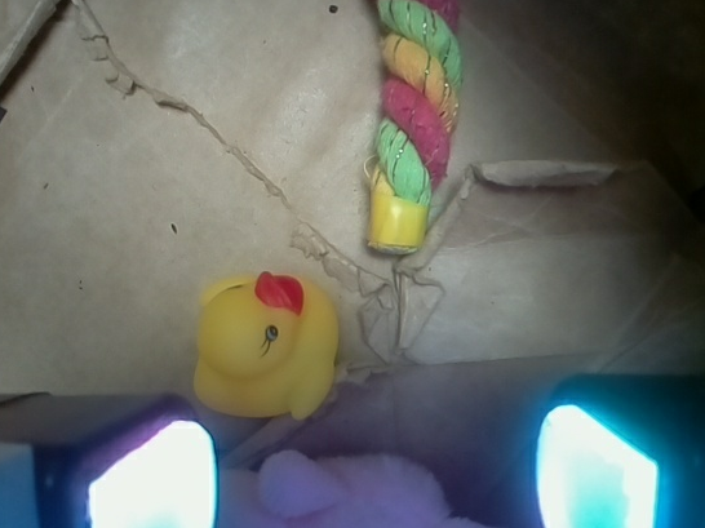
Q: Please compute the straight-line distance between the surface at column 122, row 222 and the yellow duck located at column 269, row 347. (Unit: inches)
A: 2.2 inches
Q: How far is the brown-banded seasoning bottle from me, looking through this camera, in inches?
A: I'd need a view that shows the brown-banded seasoning bottle, and this one doesn't.
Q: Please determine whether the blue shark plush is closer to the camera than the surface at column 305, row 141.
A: I'd need a view that shows the blue shark plush, and this one doesn't.
